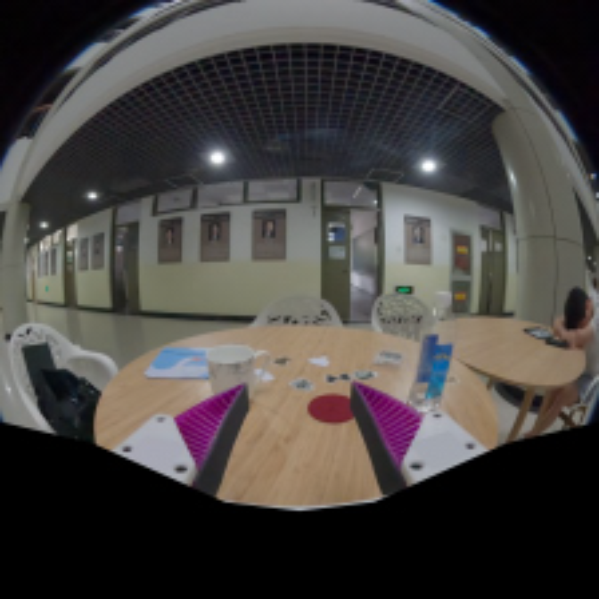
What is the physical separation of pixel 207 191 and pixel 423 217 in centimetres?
405.2

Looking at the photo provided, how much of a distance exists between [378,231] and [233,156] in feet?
8.651

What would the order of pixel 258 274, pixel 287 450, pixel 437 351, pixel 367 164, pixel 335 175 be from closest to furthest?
pixel 287 450
pixel 437 351
pixel 367 164
pixel 335 175
pixel 258 274

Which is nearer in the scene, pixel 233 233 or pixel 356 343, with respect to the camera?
pixel 356 343

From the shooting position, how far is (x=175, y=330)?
3292mm

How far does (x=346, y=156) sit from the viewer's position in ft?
9.098

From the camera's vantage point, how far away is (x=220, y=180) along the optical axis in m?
3.546

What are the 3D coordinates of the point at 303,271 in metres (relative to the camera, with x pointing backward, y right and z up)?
(-4.020, 0.063, 0.469)

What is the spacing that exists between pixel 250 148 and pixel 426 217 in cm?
323.9

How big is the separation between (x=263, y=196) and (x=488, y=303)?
5.135 m

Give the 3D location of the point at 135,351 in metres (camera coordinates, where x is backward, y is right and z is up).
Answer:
(-2.279, -2.016, -0.648)

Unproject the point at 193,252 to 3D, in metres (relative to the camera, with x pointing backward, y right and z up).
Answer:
(-3.970, -1.960, 0.850)

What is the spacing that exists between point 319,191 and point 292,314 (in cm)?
306.4

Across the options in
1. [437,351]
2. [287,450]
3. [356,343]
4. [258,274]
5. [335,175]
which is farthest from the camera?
[258,274]

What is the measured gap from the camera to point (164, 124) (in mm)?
1584

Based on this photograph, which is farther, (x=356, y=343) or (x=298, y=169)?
(x=298, y=169)

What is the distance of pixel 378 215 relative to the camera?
3.775 metres

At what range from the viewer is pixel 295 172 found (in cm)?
341.8

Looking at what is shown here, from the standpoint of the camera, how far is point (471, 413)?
11.30 inches

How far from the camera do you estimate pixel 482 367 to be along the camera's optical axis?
0.451 metres

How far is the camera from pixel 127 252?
3.934 metres

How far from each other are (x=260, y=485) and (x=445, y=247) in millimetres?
4686
